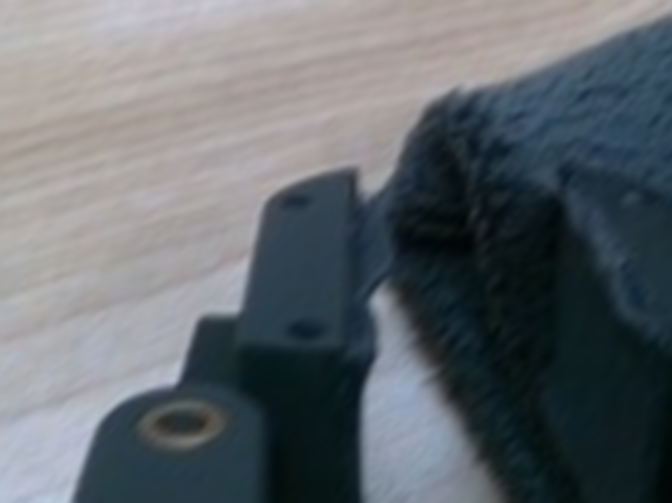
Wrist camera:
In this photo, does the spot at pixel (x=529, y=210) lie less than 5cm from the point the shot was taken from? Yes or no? no
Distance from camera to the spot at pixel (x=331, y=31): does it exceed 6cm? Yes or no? yes
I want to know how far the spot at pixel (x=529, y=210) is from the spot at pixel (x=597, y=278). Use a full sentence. The real-world distance between the spot at pixel (x=529, y=210) and the spot at pixel (x=597, y=278) is approximately 1.5cm.
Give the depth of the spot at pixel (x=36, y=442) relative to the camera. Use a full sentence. The camera sees the spot at pixel (x=36, y=442) at a depth of 11.4cm.
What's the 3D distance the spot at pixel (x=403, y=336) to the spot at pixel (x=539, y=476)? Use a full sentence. In the real scene, the spot at pixel (x=403, y=336) and the spot at pixel (x=539, y=476) are separated by 2.0cm, point to point.
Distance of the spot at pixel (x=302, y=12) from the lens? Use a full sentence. In camera coordinates, the spot at pixel (x=302, y=12) has a depth of 14.3cm.
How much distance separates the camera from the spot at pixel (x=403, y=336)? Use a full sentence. The photo places the spot at pixel (x=403, y=336) at a depth of 10.5cm.
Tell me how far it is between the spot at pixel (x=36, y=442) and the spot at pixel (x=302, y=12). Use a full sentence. The Euclidean distance from the spot at pixel (x=36, y=442) to the spot at pixel (x=302, y=12) measures 6.7cm.
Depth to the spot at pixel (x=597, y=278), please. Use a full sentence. Measured from the camera, the spot at pixel (x=597, y=278) is 8.4cm away.
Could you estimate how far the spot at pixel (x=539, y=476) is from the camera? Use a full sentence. As far as I can tell, the spot at pixel (x=539, y=476) is 10.7cm from the camera.
